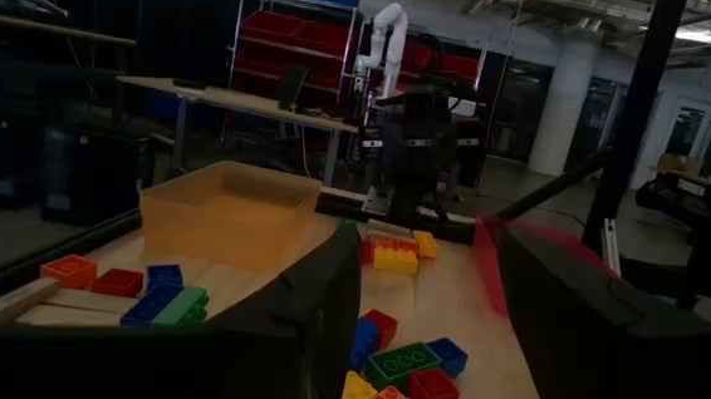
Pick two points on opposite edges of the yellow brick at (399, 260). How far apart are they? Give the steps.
Real size ~ 6.3 cm
Opposite edges: (373, 257), (417, 263)
Size in pixels = sqrt((417 - 373)**2 + (263 - 257)**2) = 44 px
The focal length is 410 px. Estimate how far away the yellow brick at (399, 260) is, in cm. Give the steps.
Depth = focal length * real size / size in pixels = 410 * 6.3 / 44 = 58.7 cm
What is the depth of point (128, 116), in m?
3.611
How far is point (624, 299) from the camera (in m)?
0.067
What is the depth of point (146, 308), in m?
0.360
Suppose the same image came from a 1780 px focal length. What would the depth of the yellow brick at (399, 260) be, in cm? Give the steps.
Depth = focal length * real size / size in pixels = 1780 * 6.3 / 44 = 254.9 cm
